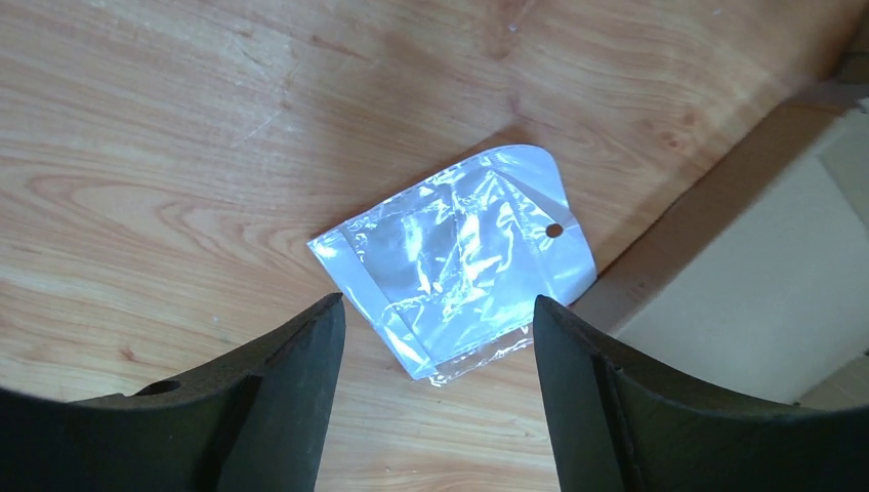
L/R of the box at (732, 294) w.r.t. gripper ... Right
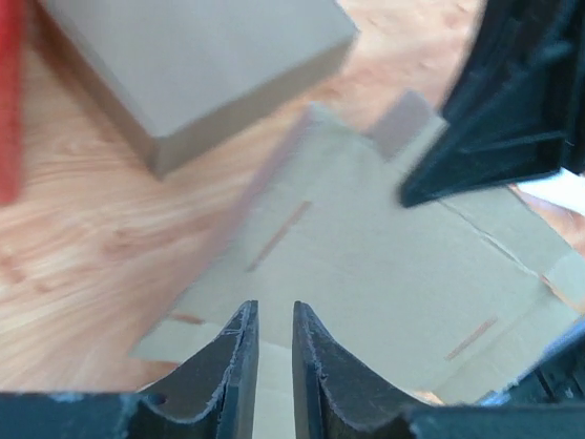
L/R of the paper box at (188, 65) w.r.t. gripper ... Left
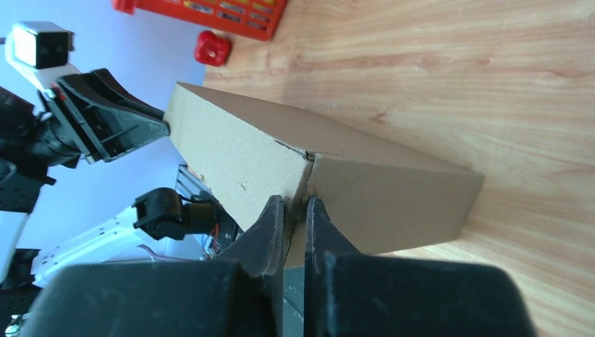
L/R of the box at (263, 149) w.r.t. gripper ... Left
